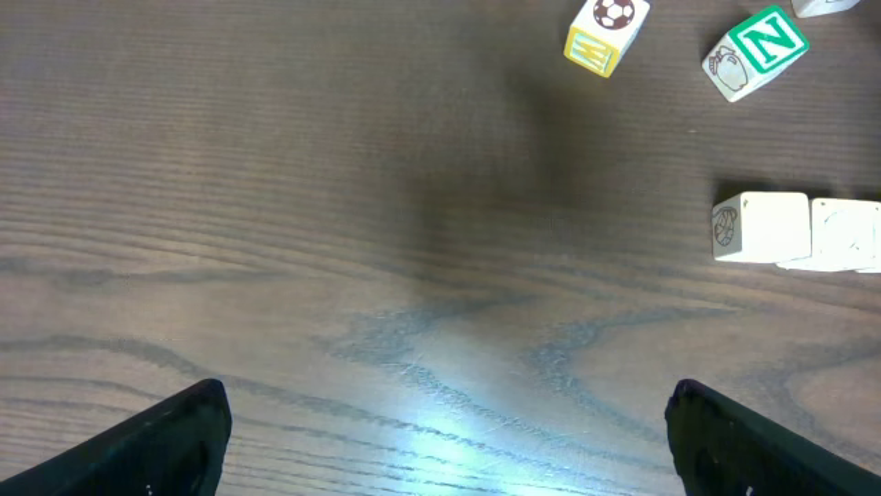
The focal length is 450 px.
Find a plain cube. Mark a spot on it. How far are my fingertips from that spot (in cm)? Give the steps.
Where the fingertips would meet: pixel (439, 407), depth ~ 9.5 cm
Plain cube: pixel (760, 219), depth ~ 20.7 cm
Ahead = object depth - fingertip depth = 20.7 - 9.5 = 11.2 cm
Right of the fingertips ~ 14.9 cm
Down from the fingertips ~ -4.7 cm
Straight-line distance = sqrt(ahead**2 + right**2 + down**2) = sqrt(11.2**2 + 14.9**2 + (-4.7)**2) = 19.2 cm
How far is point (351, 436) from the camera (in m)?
0.246
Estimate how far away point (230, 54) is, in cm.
28.9
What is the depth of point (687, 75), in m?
0.252
